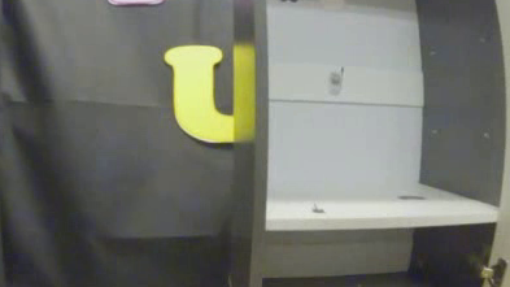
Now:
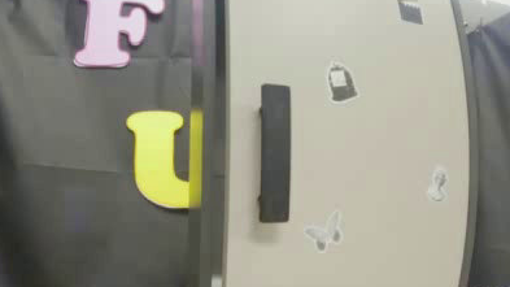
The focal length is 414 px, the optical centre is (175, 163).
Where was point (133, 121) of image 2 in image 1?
[171, 56]
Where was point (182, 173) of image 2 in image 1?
[224, 107]
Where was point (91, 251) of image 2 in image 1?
[132, 190]
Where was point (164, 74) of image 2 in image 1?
[201, 10]
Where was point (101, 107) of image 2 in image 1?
[138, 43]
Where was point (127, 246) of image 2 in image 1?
[170, 184]
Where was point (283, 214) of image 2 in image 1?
moved
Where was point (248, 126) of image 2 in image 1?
moved
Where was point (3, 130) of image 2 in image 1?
[38, 69]
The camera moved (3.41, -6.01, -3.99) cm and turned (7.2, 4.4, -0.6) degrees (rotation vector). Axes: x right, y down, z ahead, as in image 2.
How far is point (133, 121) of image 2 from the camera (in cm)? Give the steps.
In image 1: (171, 56)
Lens distortion: too large to triangulate
Estimated depth ≈ 124.8 cm
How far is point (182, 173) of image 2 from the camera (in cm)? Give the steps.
In image 1: (224, 107)
Lens distortion: too large to triangulate
Estimated depth ≈ 120.5 cm
